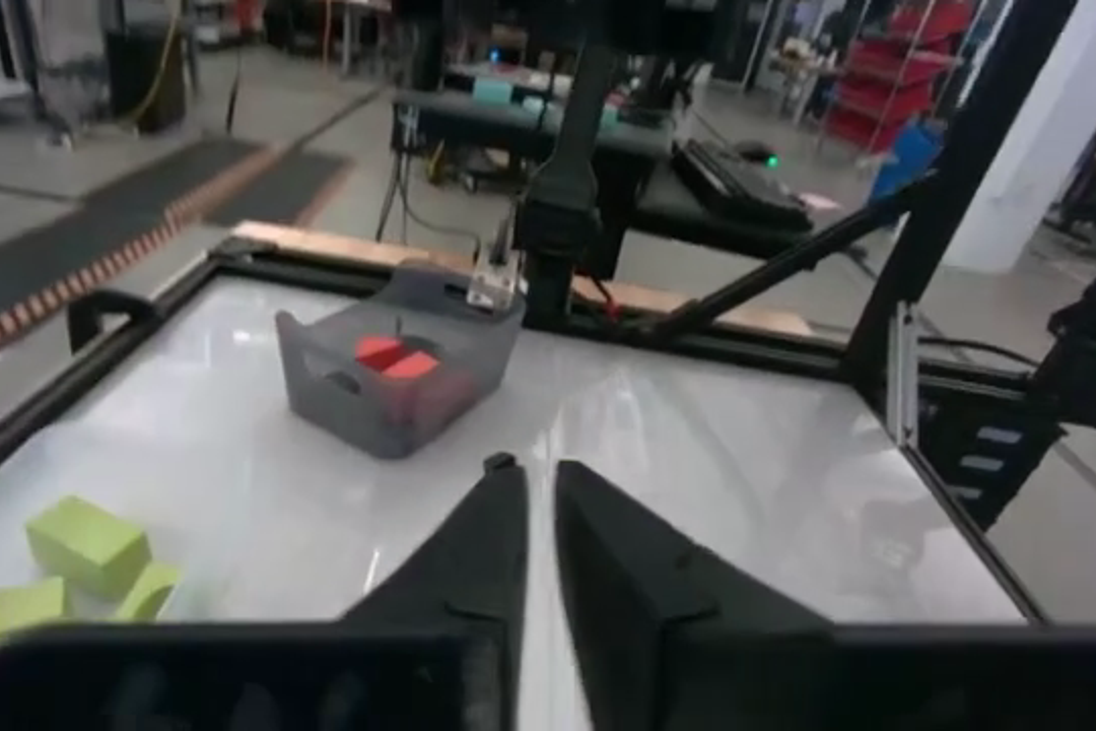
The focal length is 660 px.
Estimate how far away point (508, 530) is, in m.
0.08
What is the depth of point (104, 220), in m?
2.79
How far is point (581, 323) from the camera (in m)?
0.72
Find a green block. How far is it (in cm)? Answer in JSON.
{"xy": [33, 606], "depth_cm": 32.5}
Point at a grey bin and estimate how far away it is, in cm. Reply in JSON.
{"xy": [384, 413], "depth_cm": 48.3}
